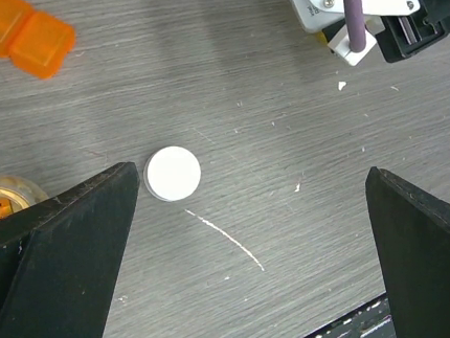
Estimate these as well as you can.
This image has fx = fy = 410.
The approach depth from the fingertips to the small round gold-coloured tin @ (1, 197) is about 12 mm.
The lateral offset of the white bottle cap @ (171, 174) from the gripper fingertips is 59 mm to the left.
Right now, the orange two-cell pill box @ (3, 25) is 203 mm from the gripper tips.
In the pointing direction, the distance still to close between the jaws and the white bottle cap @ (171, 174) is 78 mm.
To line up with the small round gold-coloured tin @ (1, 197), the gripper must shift left.
